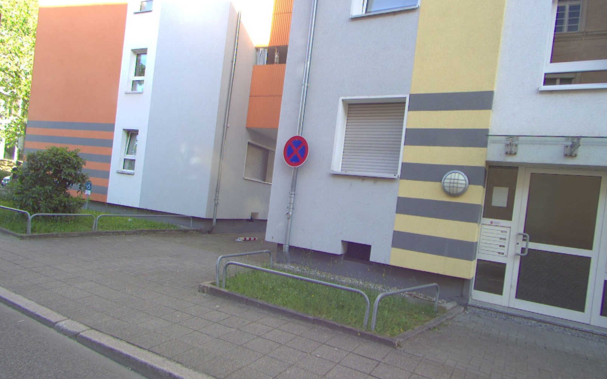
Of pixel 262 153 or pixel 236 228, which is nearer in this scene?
pixel 236 228

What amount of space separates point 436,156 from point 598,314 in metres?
3.10

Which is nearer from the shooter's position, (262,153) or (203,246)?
(203,246)

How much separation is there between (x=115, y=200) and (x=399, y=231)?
1114cm

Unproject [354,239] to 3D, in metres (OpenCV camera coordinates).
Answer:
(0.91, 0.87, 6.63)

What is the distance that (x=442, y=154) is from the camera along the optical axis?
238 inches

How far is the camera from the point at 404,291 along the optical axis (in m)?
6.19

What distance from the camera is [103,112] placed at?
46.1 ft

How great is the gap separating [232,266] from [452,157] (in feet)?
14.7

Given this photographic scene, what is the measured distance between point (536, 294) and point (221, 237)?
28.8 feet

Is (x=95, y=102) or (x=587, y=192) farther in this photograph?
(x=95, y=102)

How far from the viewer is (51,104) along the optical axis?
15417 millimetres

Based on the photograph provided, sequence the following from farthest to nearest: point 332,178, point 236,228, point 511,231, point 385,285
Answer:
1. point 236,228
2. point 332,178
3. point 385,285
4. point 511,231

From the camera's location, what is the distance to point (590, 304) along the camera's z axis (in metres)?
5.29

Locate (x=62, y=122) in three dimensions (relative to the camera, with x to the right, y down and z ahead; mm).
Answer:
(-9636, -2559, 15030)

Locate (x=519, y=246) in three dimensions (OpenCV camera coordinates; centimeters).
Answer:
(332, 85, 576)

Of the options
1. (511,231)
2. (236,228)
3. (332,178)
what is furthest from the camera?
(236,228)

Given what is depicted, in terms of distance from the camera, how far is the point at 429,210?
6043 millimetres

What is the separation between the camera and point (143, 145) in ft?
43.0

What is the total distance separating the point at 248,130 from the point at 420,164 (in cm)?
842

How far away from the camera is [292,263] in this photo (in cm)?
731

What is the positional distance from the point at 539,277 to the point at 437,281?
4.79 ft

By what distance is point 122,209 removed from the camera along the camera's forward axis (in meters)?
13.6
